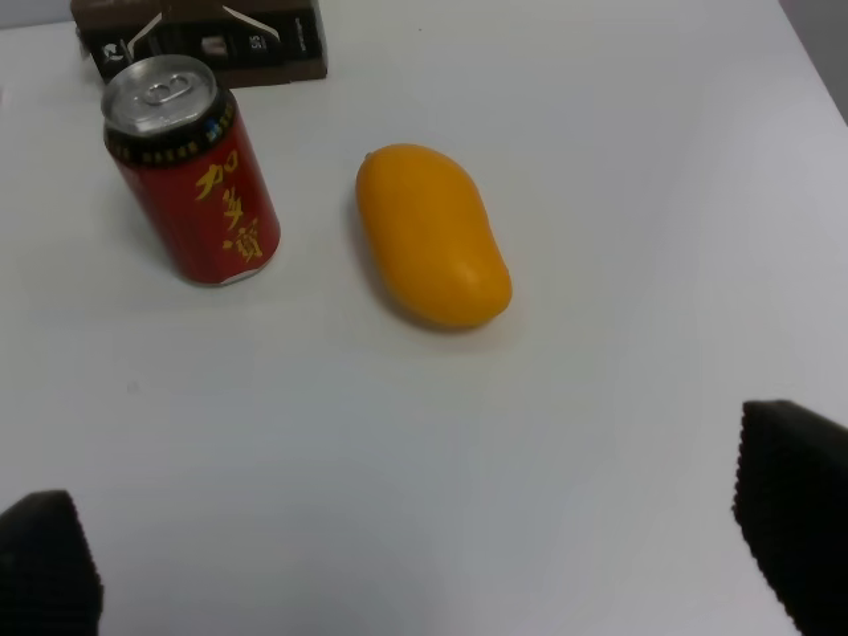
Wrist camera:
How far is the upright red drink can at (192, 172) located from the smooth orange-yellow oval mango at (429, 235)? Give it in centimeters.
11.6 cm

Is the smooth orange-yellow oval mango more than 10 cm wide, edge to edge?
no

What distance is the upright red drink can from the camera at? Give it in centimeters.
38.2 cm

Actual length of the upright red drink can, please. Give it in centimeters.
12.0 cm

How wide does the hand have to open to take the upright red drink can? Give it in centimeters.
6.1 cm

